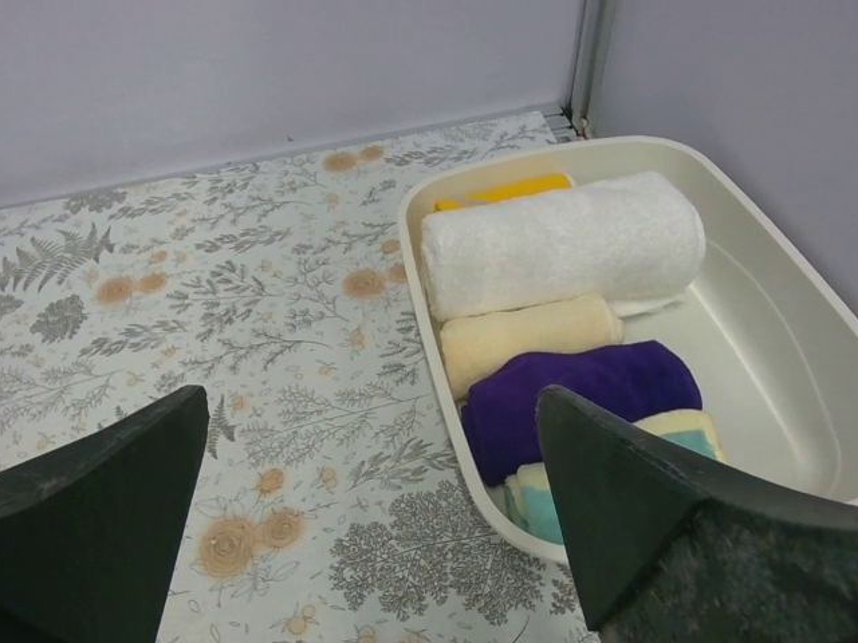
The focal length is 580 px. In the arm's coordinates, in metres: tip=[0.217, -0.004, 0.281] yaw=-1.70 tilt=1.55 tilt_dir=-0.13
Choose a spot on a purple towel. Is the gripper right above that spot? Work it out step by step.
Purple towel: at (630, 378)
Spot straight below the gripper: (431, 626)
Error right in the picture ≈ 0.144 m
Error up in the picture ≈ 0.134 m
Picture right, in the arm's axes = (cos(yaw), sin(yaw)) = (cos(-1.70), sin(-1.70)) = (-0.129, -0.992)
Picture up, in the arm's axes = (-sin(yaw), cos(yaw)) = (0.992, -0.129)
Move = error right × picture right + error up × picture up = 0.144 × (-0.129, -0.992) + 0.134 × (0.992, -0.129) = (0.114, -0.160) m
Goal = tip + move = (0.217, -0.004) + (0.114, -0.160) = (0.331, -0.164) m
Length of the move = √(0.114² + (-0.160)²) = 0.196 m
Lined up (within 0.02 m)? 0.196 ≥ 0.02, so no
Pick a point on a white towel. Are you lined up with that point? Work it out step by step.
White towel: at (603, 237)
Spot straight below the gripper: (431, 626)
Error right in the picture ≈ 0.150 m
Error up in the picture ≈ 0.245 m
Picture right, in the arm's axes = (cos(yaw), sin(yaw)) = (cos(-1.70), sin(-1.70)) = (-0.129, -0.992)
Picture up, in the arm's axes = (-sin(yaw), cos(yaw)) = (0.992, -0.129)
Move = error right × picture right + error up × picture up = 0.150 × (-0.129, -0.992) + 0.245 × (0.992, -0.129) = (0.224, -0.180) m
Goal = tip + move = (0.217, -0.004) + (0.224, -0.180) = (0.441, -0.184) m
Length of the move = √(0.224² + (-0.180)²) = 0.287 m
Lined up (within 0.02 m)? 0.287 ≥ 0.02, so no
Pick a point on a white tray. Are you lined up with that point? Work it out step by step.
White tray: at (813, 402)
Spot straight below the gripper: (431, 626)
Error right in the picture ≈ 0.276 m
Error up in the picture ≈ 0.130 m
Picture right, in the arm's axes = (cos(yaw), sin(yaw)) = (cos(-1.70), sin(-1.70)) = (-0.129, -0.992)
Picture up, in the arm's axes = (-sin(yaw), cos(yaw)) = (0.992, -0.129)
Move = error right × picture right + error up × picture up = 0.276 × (-0.129, -0.992) + 0.130 × (0.992, -0.129) = (0.093, -0.291) m
Goal = tip + move = (0.217, -0.004) + (0.093, -0.291) = (0.310, -0.295) m
Length of the move = √(0.093² + (-0.291)²) = 0.305 m
Lined up (within 0.02 m)? 0.305 ≥ 0.02, so no
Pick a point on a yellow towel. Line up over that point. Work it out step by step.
Yellow towel: at (575, 324)
Spot straight below the gripper: (431, 626)
Error right in the picture ≈ 0.121 m
Error up in the picture ≈ 0.189 m
Picture right, in the arm's axes = (cos(yaw), sin(yaw)) = (cos(-1.70), sin(-1.70)) = (-0.129, -0.992)
Picture up, in the arm's axes = (-sin(yaw), cos(yaw)) = (0.992, -0.129)
Move = error right × picture right + error up × picture up = 0.121 × (-0.129, -0.992) + 0.189 × (0.992, -0.129) = (0.172, -0.144) m
Goal = tip + move = (0.217, -0.004) + (0.172, -0.144) = (0.389, -0.148) m
Length of the move = √(0.172² + (-0.144)²) = 0.224 m
Lined up already (within 0.02 m)? 0.224 ≥ 0.02, so no
